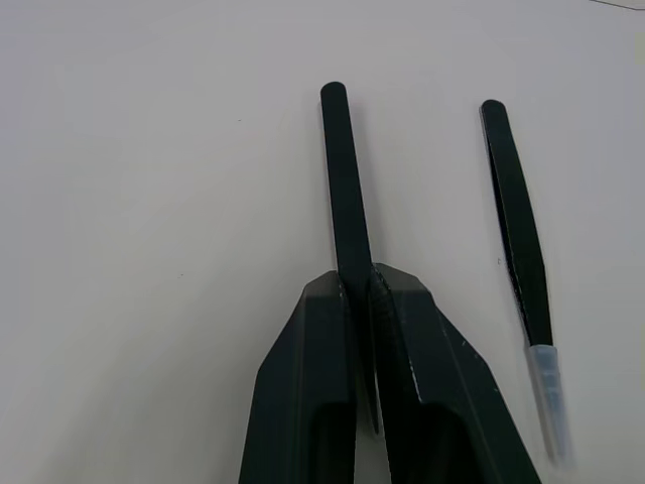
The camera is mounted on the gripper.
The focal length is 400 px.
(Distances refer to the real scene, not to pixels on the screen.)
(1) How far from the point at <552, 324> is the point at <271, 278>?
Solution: Around 75 mm
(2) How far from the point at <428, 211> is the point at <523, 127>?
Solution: Around 55 mm
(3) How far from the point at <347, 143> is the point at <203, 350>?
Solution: Around 73 mm
